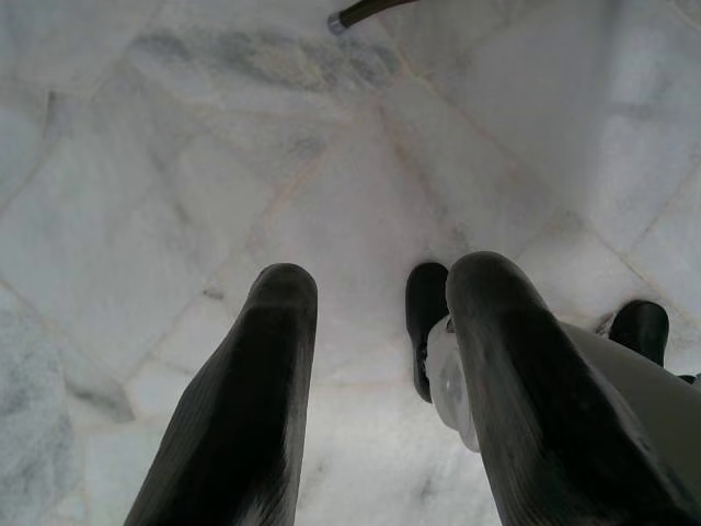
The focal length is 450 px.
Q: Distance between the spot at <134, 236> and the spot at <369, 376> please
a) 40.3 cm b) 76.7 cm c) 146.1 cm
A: a) 40.3 cm
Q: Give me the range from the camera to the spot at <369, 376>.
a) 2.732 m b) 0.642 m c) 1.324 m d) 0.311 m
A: b) 0.642 m
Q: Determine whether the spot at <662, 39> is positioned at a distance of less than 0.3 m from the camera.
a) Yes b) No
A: b) No
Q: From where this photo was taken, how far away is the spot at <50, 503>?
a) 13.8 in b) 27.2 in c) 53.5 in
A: b) 27.2 in
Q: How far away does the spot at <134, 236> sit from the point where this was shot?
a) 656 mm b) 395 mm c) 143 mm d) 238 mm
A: a) 656 mm
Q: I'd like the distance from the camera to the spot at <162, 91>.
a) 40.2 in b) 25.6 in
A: b) 25.6 in
